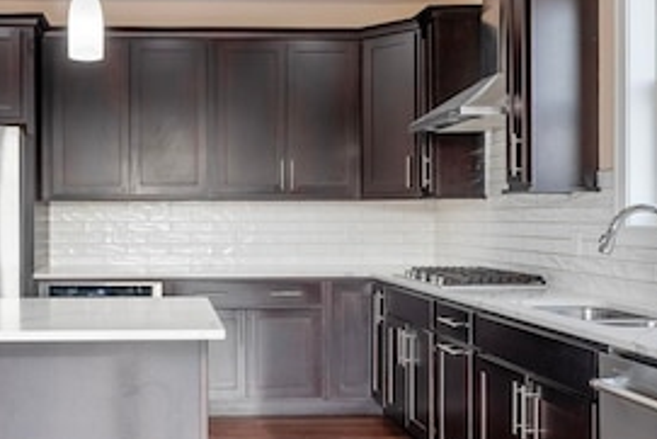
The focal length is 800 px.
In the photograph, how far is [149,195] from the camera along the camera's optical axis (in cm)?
499

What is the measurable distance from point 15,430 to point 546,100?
8.51ft

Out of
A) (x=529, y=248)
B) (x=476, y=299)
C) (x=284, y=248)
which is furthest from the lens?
(x=284, y=248)

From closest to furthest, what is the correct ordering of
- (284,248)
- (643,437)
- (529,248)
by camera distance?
(643,437) → (529,248) → (284,248)

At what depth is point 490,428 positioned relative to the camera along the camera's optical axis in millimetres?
3362

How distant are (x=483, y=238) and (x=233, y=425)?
185cm

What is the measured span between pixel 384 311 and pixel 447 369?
1016mm

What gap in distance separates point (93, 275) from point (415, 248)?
2224mm

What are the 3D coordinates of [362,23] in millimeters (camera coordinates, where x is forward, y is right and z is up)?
(5578, 205, 1337)

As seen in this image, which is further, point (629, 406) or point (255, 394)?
point (255, 394)

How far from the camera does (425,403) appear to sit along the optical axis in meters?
4.11

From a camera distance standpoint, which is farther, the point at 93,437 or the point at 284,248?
the point at 284,248

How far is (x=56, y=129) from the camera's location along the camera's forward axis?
4852 mm

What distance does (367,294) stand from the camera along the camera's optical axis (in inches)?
196

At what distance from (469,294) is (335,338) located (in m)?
1.45

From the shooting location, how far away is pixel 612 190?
3656mm

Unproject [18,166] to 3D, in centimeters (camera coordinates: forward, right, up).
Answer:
(420, -171, 29)

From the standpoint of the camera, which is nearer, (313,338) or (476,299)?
(476,299)

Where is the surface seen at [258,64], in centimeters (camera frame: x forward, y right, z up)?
(513, -47, 99)

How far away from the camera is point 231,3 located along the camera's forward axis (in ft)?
17.7

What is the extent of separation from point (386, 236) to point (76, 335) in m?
3.54

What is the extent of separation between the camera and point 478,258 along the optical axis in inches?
200

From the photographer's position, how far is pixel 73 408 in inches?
101
